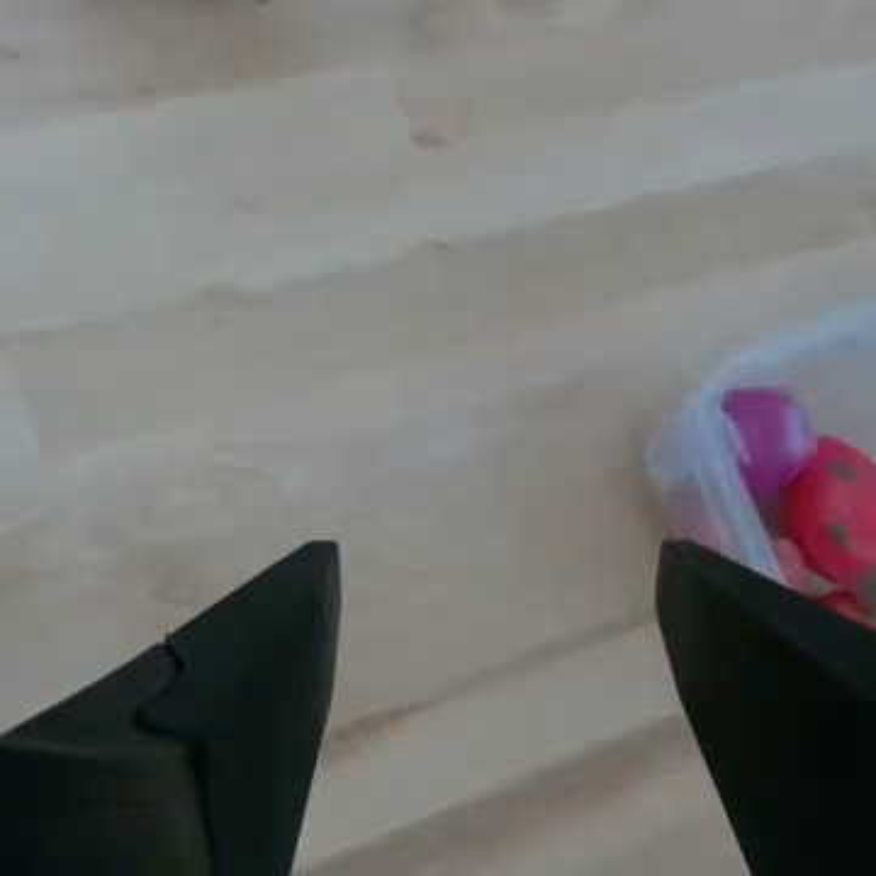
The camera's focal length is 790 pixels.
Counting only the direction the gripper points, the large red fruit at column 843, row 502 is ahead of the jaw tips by 21.0 centimetres.
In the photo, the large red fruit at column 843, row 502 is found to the right of the gripper.
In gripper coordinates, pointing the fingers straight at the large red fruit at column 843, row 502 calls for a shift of 16.3 centimetres to the right and 8.1 centimetres down.
